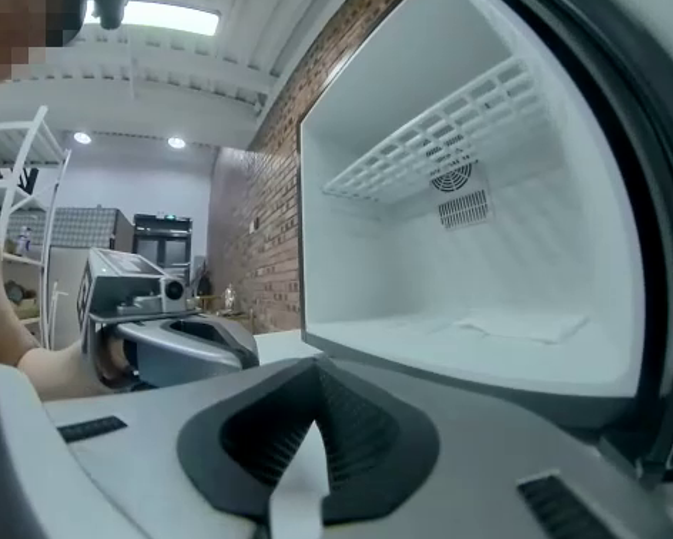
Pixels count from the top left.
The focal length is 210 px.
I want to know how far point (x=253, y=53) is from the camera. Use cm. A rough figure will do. approx. 123 cm
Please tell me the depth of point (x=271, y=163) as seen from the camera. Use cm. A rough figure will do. approx. 146 cm
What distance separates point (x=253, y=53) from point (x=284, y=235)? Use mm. approx. 1661 mm
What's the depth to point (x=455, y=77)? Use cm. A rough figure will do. approx. 24 cm
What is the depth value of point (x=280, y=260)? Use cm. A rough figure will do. approx. 129 cm
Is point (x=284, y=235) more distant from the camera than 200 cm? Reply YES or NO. NO
